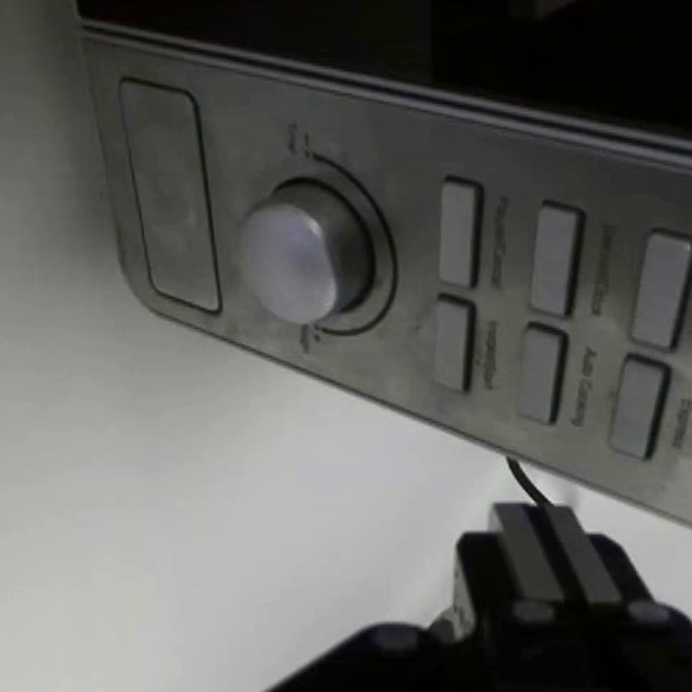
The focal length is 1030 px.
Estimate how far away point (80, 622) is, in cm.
35.6
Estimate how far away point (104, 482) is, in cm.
33.9
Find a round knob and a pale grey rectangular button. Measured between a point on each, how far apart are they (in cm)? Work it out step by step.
Round knob: at (303, 237), depth ≈ 22.3 cm
Pale grey rectangular button: at (160, 118), depth ≈ 24.5 cm
Offset in the image plane ≈ 4.8 cm
Depth offset = 24.5 - 22.3 = 2.2 cm
Total distance = √(offset in the image plane² + depth offset²) = √(4.8² + 2.2²) = 5.3 cm
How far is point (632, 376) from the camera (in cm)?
20.2
